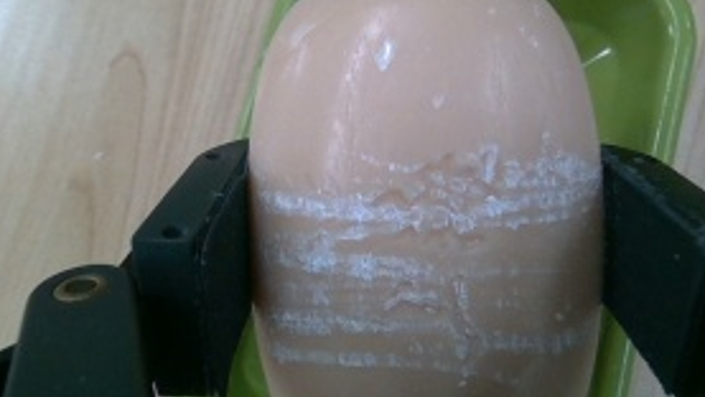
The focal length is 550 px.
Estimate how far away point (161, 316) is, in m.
0.07
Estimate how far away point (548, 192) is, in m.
0.07
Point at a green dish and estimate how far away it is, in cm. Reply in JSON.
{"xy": [619, 1], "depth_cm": 12.5}
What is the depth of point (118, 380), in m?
0.05
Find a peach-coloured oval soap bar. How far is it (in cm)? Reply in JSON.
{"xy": [428, 199], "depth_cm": 7.0}
